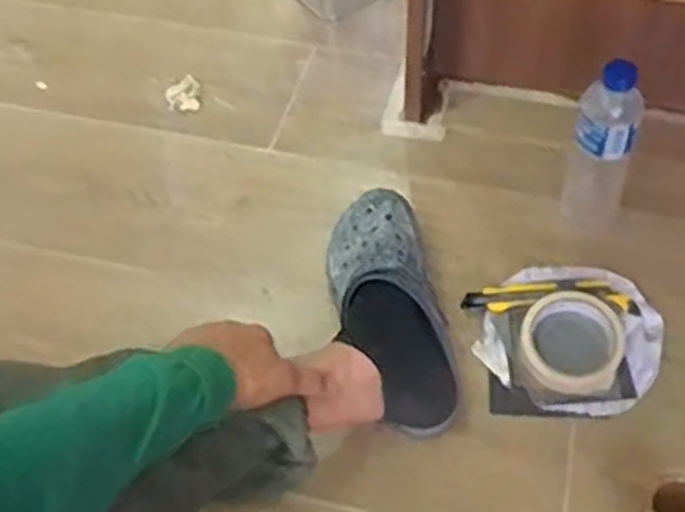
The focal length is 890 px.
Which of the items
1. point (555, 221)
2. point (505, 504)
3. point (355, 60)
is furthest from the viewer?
point (355, 60)

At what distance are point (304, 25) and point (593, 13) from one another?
416 millimetres

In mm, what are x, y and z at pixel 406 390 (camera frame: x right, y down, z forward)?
(58, 121, 801)

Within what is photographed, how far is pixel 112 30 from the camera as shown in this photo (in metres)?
1.210

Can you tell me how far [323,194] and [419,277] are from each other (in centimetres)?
19.9

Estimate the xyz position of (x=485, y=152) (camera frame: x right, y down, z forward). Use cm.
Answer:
(16.8, -12.2, 103.4)

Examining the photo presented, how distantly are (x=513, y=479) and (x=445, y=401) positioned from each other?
0.318 feet

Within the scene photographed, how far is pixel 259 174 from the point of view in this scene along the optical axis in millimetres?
1031

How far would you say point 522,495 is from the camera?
0.794m

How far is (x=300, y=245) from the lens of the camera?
964 mm

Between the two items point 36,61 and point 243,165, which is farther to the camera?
point 36,61

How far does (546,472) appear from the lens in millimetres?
806

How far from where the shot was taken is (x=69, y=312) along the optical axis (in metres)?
0.927

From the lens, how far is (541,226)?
955 mm

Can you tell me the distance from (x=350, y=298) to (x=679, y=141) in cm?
46.3

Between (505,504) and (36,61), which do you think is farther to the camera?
(36,61)

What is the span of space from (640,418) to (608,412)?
0.037 meters

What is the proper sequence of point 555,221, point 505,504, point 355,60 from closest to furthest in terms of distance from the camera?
point 505,504 < point 555,221 < point 355,60

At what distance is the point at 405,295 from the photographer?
81.9 centimetres

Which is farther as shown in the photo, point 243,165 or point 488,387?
point 243,165

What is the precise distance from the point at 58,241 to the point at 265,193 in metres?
0.232

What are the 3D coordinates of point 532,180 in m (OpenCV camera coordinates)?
(0.216, -0.085, 0.999)

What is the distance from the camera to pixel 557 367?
0.833 metres
